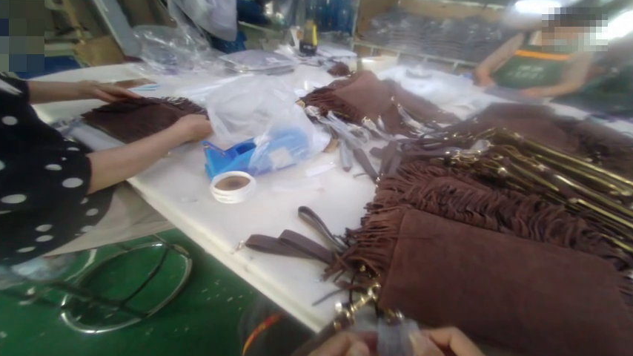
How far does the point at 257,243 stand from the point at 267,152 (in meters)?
0.22

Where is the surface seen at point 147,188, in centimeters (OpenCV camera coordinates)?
(-33.7, 2.6, 52.0)

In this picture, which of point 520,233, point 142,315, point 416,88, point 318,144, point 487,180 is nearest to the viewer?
point 520,233

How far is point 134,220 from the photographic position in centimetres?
61.8

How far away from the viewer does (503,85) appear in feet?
4.23

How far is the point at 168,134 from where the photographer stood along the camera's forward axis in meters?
0.50

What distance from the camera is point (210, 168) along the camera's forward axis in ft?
1.62

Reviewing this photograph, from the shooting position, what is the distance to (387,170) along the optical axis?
0.51m

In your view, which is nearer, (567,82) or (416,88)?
(416,88)

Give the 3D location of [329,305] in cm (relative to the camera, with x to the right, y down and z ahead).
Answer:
(1.9, 22.0, 32.5)

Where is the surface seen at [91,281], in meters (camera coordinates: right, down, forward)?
(-0.869, 0.530, 1.081)

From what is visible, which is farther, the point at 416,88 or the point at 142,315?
the point at 142,315

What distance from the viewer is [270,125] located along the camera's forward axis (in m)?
0.45

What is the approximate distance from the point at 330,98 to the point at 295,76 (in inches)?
25.29

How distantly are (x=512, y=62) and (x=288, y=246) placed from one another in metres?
1.87

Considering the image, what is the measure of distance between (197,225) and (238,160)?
0.561 ft

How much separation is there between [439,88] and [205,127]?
36.58 inches

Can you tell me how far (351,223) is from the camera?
0.43 meters

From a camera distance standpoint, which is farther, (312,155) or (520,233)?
(312,155)

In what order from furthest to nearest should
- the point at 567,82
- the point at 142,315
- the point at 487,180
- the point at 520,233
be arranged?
the point at 567,82
the point at 142,315
the point at 487,180
the point at 520,233

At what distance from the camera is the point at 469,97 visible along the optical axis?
103.7cm

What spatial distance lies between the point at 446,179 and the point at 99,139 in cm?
78.8

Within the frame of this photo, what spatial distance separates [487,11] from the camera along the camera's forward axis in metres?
1.88
